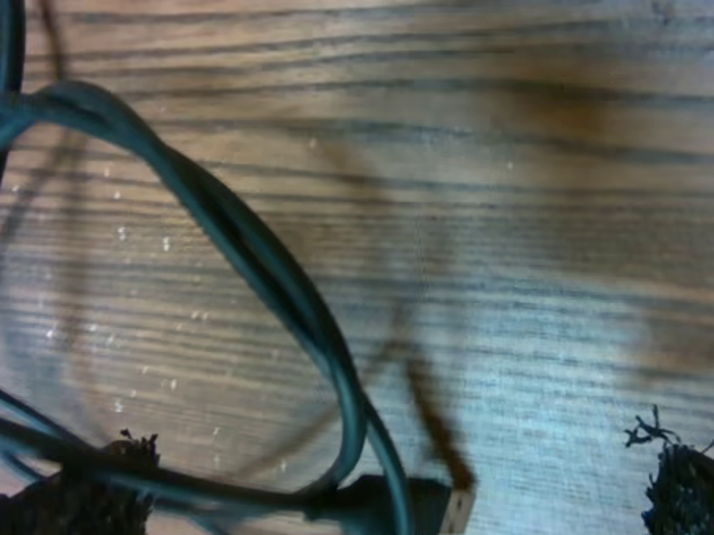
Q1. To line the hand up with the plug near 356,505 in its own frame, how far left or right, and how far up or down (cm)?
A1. Left 1.4 cm; down 4.0 cm.

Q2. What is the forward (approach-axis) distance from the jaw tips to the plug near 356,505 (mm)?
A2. 27 mm.

